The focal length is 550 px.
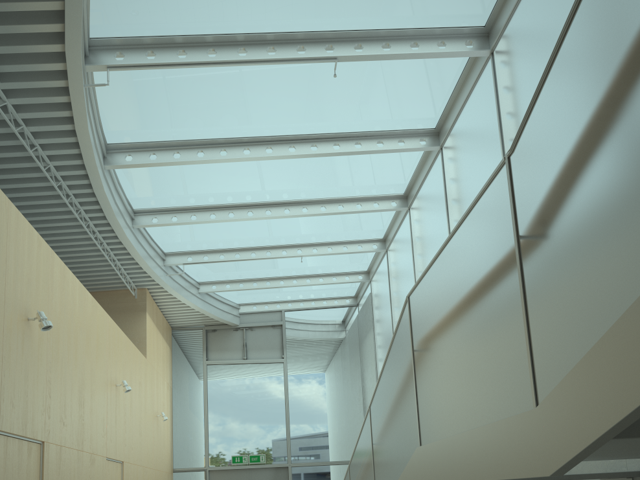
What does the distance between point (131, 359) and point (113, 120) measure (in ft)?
12.6

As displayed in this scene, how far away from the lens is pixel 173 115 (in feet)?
23.9

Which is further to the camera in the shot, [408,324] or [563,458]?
[408,324]

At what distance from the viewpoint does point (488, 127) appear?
6.64 meters

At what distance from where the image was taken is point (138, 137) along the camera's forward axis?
24.8ft

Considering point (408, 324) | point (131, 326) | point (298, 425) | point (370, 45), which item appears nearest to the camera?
point (408, 324)

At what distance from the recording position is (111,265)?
9866mm

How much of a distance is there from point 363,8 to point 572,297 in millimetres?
5078

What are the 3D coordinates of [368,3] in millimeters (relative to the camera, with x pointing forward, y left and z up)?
(6220, -465, 2172)

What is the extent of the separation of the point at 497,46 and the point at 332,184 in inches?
131

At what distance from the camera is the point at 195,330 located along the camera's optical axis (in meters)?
13.7

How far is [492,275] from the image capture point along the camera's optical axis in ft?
7.84

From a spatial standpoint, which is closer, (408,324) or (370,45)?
(408,324)

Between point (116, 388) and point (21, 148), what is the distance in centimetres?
337

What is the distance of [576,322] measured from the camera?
1726 mm

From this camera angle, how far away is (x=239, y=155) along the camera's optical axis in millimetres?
7877

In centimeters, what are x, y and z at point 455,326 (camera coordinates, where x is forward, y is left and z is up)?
(279, -69, -43)

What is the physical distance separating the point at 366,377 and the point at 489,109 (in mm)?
7797

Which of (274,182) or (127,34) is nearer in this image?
(127,34)

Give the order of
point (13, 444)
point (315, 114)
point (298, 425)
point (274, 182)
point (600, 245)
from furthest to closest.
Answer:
1. point (298, 425)
2. point (274, 182)
3. point (315, 114)
4. point (13, 444)
5. point (600, 245)

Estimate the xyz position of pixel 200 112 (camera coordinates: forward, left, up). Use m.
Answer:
(7.31, 1.43, 1.44)

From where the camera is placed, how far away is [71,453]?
19.0ft

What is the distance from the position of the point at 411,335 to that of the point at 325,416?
10154 millimetres
